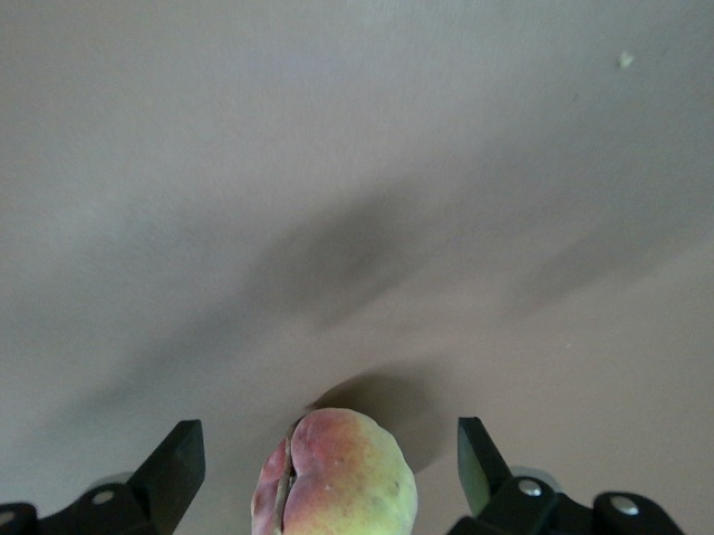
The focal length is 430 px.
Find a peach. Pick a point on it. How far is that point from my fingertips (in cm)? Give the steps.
Where the fingertips would meet: pixel (331, 426), depth ≈ 16.4 cm
Peach: pixel (338, 478), depth ≈ 17.7 cm
Forward = object depth − fingertip depth = 17.7 − 16.4 = 1.3 cm
Right of the fingertips ≈ 0.2 cm
Down from the fingertips ≈ 2.7 cm
Distance = √(forward² + right² + down²) = √(1.3² + 0.2² + 2.7²) = 3.0 cm
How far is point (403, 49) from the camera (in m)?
0.175
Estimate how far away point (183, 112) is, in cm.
17.9
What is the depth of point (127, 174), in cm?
18.7
